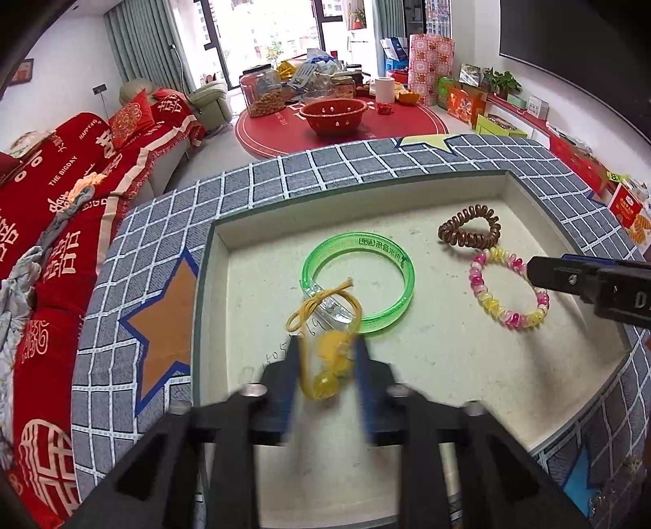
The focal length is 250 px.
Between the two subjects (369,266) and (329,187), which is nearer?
(369,266)

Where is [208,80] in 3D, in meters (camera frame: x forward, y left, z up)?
(2.700, 1.905, 3.138)

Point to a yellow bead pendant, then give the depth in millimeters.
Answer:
(330, 366), 124 millimeters

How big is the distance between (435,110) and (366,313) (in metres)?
2.505

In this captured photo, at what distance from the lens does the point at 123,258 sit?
23.8 cm

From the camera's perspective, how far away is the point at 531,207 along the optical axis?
17.5 cm

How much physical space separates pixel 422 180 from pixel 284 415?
199 mm

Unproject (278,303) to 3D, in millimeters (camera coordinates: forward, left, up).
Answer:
(173, 35, -17)

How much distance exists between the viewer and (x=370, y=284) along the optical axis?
6.75 inches

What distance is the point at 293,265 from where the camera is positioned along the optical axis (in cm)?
19.0

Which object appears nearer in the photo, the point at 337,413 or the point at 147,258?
the point at 337,413

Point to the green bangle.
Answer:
(358, 281)

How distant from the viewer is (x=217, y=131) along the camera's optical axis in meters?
1.889

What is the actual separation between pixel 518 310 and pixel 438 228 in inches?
3.71

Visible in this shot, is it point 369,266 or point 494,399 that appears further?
point 369,266

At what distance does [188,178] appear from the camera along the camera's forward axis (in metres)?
1.482

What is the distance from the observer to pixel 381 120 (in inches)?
25.05

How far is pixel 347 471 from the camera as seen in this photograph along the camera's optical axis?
10.6 cm

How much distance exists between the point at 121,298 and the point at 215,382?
174 millimetres
